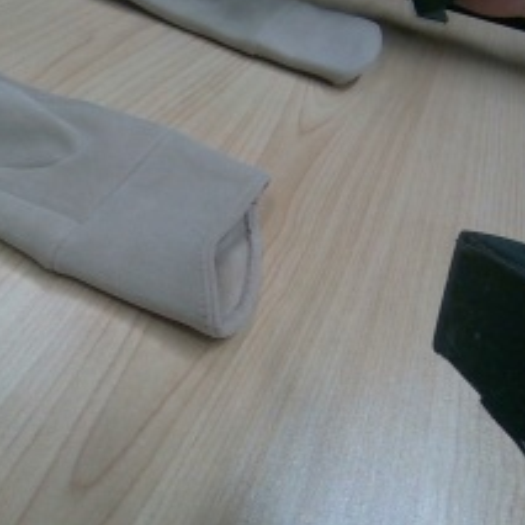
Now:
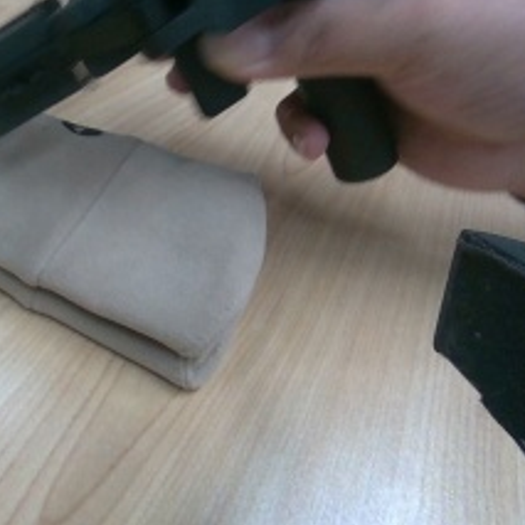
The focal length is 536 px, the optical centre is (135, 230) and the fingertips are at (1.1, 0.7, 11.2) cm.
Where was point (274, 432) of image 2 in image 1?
[303, 390]
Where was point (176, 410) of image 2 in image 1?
[203, 370]
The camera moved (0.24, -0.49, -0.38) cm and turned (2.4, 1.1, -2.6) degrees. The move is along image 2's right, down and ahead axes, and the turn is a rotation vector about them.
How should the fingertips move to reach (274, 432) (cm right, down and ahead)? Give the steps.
Same point in image 1: (303, 390)
Lens distortion: small
With the camera's turn undone = (303, 390) rotated by (-2.4, -1.1, 2.6) degrees = (286, 421)
Parallax in x = 286 - 274 = 12 px
Pixels from centre = 286 - 135 = 151 px
Depth = (focal length * move right - pixels from centre * move ahead) / parallax = (536 * 0.24 - 151 * (-0.38)) / 12 = (128.64 - (-57.38)) / 12 = 186.02 / 12 = 15.5 cm
Right of the camera = (x - centre x) * depth / focal length = (274 - 135) * 15.5 / 536 = 4.0 cm
Down from the camera = (y - centre y) * depth / focal length = (432 - 230) * 15.5 / 536 = 5.8 cm
From the fingertips = (right, down, depth) - fingertips = (4.0, 5.8, 15.5) - (1.1, 0.7, 11.2) = (2.9, 5.1, 4.3) cm
Between the fingers? no
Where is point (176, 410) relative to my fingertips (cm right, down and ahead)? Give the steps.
Same point in image 1: (203, 370)
Lens distortion: small, but the point shifts too little to triangulate reliably
Estimated depth ~ 15.2 cm
Right of the camera = (x - centre x) * depth / focal length = (176 - 135) * 15.2 / 536 = 1.2 cm
Down from the camera = (y - centre y) * depth / focal length = (410 - 230) * 15.2 / 536 = 5.1 cm
From the fingertips = (right, down, depth) - fingertips = (1.2, 5.1, 15.2) - (1.1, 0.7, 11.2) = (0.1, 4.4, 4.0) cm
Between the fingers? no
